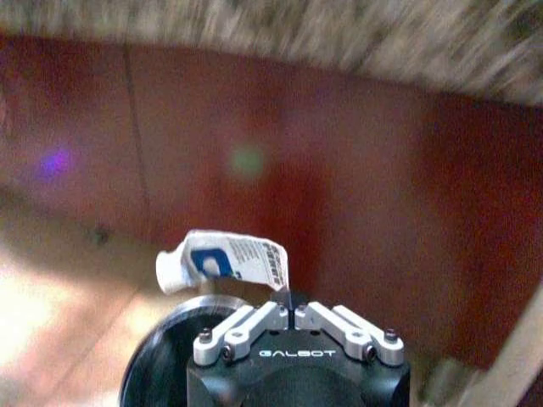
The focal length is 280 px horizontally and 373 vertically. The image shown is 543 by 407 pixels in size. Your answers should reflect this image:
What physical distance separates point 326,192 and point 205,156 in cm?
24.7

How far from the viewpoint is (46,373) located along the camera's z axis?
688mm

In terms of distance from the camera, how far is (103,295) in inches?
34.08

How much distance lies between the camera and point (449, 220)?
458 mm

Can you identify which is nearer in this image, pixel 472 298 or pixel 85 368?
pixel 472 298

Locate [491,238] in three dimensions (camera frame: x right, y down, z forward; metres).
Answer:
(0.350, 0.037, 0.443)

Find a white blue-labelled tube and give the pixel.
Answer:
[222, 260]

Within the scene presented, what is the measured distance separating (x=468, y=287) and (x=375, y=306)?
0.535 feet

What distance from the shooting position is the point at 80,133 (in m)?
0.650

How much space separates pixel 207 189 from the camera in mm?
594

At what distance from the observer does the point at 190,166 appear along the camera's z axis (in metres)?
0.586

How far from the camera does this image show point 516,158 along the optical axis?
0.390 metres

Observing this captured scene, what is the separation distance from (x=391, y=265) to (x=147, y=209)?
55.4 cm

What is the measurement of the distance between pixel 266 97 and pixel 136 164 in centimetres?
34.5

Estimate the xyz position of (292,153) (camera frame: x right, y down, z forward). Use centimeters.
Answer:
(3.3, -7.5, 50.4)

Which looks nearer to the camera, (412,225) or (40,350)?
(412,225)

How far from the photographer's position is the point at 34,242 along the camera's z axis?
1.001 metres

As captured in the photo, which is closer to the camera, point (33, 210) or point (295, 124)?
point (295, 124)
